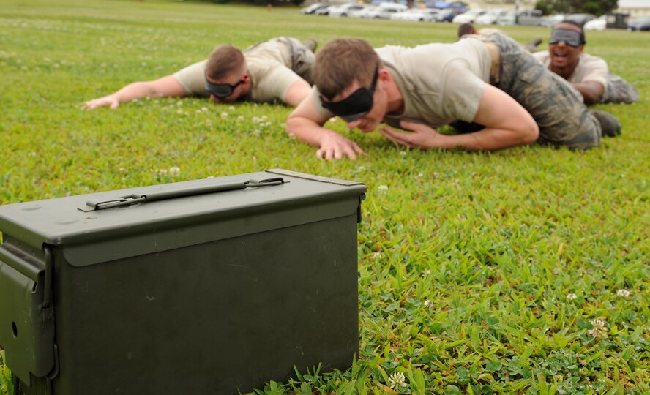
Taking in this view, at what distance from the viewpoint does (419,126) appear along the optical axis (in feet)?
15.6

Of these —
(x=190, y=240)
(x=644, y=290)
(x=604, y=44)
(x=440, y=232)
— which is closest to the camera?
(x=190, y=240)

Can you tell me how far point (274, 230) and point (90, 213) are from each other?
0.46 metres

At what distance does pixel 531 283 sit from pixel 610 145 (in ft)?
10.6

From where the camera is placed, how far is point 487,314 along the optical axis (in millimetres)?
2314

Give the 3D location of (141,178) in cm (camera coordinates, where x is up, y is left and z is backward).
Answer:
(11, 109, -377)

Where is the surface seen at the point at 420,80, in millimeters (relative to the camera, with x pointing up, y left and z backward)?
(817, -664, -4418)

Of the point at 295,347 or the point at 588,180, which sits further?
the point at 588,180

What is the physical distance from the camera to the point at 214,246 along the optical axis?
1.55 m

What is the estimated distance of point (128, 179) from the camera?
374 centimetres

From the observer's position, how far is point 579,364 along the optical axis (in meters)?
2.05

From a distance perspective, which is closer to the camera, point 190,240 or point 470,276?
point 190,240

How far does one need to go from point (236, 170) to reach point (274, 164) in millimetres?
273

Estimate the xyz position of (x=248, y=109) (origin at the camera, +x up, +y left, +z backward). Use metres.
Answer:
(0.89, 0.77, -6.42)

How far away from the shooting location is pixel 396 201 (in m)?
3.47

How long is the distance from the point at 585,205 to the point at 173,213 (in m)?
2.83

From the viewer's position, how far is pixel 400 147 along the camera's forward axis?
15.9 feet

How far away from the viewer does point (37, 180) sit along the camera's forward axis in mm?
3746

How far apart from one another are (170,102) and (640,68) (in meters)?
11.5

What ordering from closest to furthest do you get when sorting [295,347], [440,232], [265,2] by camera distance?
1. [295,347]
2. [440,232]
3. [265,2]

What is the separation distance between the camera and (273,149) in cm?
465

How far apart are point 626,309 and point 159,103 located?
531 cm

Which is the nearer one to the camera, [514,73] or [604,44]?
[514,73]
